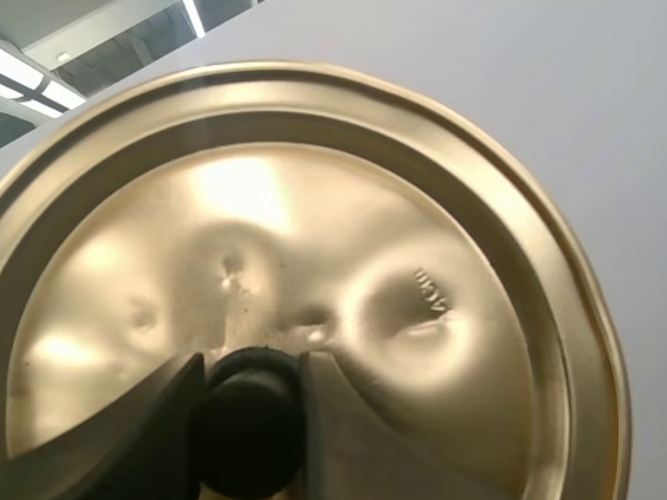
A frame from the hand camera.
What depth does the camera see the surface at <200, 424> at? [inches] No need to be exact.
about 4 in
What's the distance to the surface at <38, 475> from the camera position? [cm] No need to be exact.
about 7 cm
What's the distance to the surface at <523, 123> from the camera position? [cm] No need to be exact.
about 20 cm
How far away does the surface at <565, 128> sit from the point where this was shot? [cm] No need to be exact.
about 20 cm
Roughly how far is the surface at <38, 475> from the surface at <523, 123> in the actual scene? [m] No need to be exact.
about 0.19 m
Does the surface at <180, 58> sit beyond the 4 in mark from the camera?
yep
